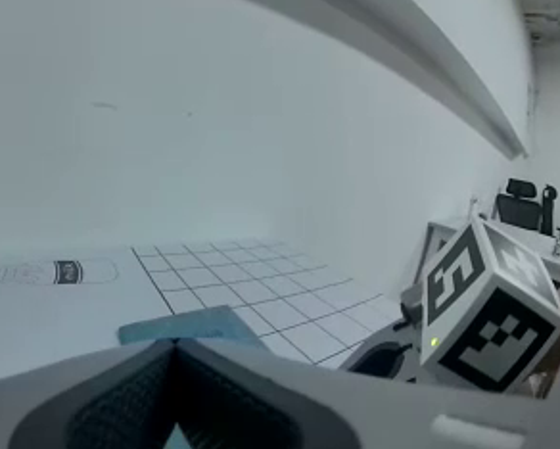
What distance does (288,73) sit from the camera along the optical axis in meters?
0.691

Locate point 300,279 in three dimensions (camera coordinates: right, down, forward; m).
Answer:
(0.040, 0.104, 0.570)

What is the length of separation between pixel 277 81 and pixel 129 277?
56.0cm

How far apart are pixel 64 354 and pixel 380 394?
30.6 cm

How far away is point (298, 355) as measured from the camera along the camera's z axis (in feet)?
1.145

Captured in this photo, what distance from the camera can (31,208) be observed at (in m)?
0.381

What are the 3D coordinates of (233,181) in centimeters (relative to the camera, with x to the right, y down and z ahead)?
(-10.5, -10.0, 66.2)

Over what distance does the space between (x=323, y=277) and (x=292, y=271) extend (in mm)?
63

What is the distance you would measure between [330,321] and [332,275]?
0.185 meters

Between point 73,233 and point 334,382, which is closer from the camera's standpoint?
point 334,382

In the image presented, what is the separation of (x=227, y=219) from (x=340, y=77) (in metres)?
0.541

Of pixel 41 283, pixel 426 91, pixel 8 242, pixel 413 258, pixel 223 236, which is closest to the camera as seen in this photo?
pixel 41 283

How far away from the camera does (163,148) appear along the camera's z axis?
1.726 ft

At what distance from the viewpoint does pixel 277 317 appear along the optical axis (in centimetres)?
42.4

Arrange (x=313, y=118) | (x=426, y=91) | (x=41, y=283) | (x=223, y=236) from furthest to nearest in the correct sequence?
(x=426, y=91) → (x=313, y=118) → (x=223, y=236) → (x=41, y=283)

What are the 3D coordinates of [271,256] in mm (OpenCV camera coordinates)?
(-18, 71, 664)

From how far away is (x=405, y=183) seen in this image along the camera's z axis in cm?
126.5

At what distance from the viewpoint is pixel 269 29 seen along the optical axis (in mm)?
620

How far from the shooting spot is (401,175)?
1226 mm

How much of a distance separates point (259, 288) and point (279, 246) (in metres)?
0.249

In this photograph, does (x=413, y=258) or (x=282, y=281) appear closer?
(x=282, y=281)

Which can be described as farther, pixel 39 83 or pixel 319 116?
pixel 319 116

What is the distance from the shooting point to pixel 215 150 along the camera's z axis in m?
0.609
